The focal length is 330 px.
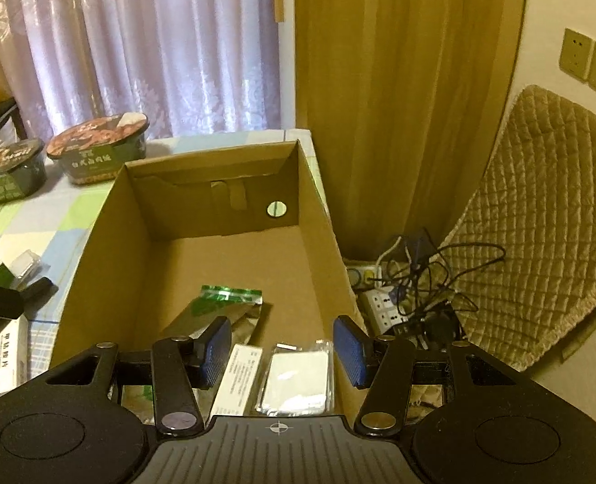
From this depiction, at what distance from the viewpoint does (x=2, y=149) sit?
1.682ft

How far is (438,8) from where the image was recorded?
508mm

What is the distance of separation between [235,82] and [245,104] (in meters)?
0.11

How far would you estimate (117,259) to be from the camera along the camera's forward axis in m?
0.32

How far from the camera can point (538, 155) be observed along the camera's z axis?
509 mm

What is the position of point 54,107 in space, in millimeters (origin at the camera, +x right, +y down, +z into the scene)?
(-1175, -663, 1251)

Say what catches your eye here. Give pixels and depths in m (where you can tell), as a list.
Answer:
- cardboard box [207, 272]: 0.407 m
- clear-wrapped flat packet [296, 381]

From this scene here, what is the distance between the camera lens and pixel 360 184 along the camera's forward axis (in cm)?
79.4

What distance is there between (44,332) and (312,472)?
1.422 feet

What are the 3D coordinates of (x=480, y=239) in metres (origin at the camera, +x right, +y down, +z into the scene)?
(0.418, -0.006, 0.701)

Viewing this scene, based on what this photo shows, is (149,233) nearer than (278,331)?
No

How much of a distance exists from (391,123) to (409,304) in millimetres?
393

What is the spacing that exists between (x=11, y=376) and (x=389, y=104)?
30.69 inches

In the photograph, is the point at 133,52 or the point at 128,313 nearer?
the point at 128,313

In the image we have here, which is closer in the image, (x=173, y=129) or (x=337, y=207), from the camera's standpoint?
(x=337, y=207)

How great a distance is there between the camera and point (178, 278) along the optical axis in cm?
39.9

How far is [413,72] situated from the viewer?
60.5 cm

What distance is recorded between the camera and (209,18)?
1157mm
